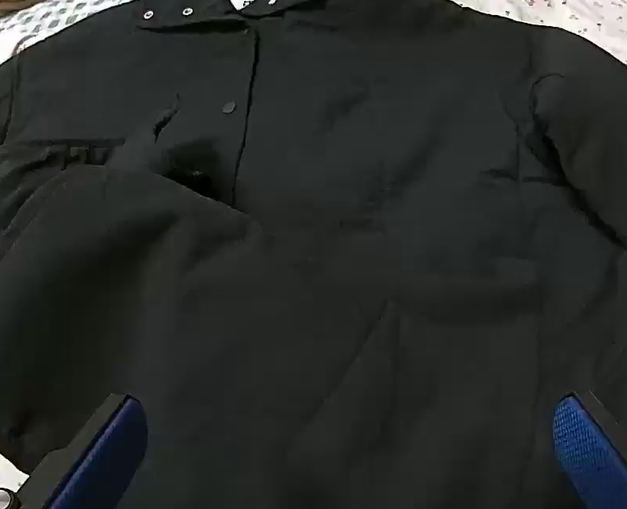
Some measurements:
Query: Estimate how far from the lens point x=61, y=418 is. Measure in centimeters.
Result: Point x=61, y=418 sits about 16.3 cm away.
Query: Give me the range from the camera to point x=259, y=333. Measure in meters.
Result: Close to 0.193 m.
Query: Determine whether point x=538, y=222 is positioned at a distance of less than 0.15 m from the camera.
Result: No
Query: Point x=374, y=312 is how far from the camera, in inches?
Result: Around 8.5 in.
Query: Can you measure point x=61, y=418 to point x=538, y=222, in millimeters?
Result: About 285 mm, straight-line.
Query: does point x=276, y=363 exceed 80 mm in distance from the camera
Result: Yes
